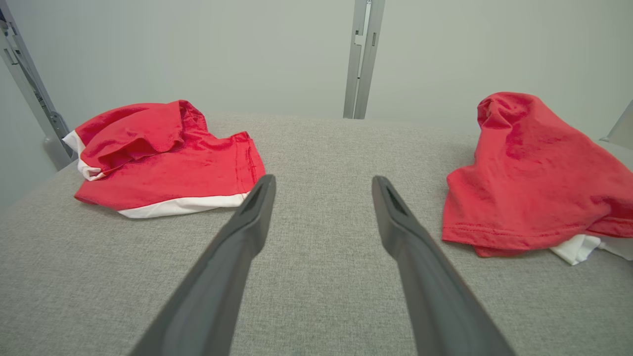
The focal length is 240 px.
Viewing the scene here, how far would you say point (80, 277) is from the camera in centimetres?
18.6

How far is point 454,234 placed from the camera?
22.3cm

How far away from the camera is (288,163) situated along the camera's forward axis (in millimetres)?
322

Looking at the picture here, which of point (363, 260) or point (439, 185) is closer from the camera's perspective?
point (363, 260)

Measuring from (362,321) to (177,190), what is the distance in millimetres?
213

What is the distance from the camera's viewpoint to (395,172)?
314mm

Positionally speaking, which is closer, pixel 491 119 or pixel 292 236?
pixel 292 236

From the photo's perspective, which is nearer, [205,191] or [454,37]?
[205,191]

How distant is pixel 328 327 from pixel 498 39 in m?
0.888

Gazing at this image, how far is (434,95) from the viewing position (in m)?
0.784

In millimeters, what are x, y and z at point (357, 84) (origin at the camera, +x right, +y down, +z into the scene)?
(130, -270, 768)

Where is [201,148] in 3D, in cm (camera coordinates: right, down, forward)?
(-15.2, -2.8, 31.6)

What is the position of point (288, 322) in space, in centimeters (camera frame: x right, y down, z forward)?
(-2.1, 11.2, 17.4)

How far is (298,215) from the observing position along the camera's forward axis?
24.8 cm

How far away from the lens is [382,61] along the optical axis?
72.8 centimetres

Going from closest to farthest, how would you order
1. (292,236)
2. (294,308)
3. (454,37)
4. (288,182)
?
(294,308), (292,236), (288,182), (454,37)

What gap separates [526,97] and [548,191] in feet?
0.423

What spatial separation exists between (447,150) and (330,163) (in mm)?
193

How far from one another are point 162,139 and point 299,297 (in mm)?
254

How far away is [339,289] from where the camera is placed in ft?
0.630

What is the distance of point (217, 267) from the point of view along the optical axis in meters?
0.066

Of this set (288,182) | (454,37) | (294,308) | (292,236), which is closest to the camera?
(294,308)

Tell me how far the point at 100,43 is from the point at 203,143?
2.266 feet
